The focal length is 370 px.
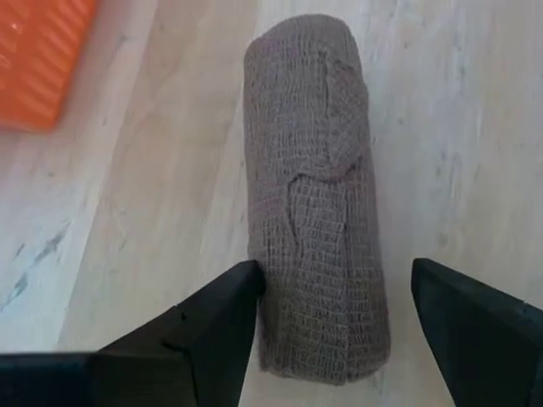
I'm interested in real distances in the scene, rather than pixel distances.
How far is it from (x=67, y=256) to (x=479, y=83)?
0.176 metres

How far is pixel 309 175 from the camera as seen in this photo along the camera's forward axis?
0.105 m

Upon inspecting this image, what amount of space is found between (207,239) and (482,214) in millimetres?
101

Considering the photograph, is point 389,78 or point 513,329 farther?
point 389,78

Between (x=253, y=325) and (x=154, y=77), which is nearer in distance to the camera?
(x=253, y=325)

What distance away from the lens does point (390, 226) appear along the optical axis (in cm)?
12.9

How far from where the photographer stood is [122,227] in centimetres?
15.2

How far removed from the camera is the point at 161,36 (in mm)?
167

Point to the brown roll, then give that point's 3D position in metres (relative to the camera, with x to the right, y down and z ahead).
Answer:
(311, 180), at (0.012, -0.007, 0.105)

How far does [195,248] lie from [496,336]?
0.349 ft

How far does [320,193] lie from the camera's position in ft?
0.342

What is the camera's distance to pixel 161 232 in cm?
14.8

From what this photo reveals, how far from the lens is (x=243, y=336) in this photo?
8.9cm

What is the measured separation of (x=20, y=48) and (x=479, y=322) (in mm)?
171

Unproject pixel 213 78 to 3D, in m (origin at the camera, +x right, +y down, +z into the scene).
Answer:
(-0.024, -0.053, 0.157)

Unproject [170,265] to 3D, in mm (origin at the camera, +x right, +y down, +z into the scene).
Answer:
(-39, 24, 144)

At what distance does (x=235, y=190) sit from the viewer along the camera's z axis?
0.145m

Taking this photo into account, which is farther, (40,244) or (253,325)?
(40,244)
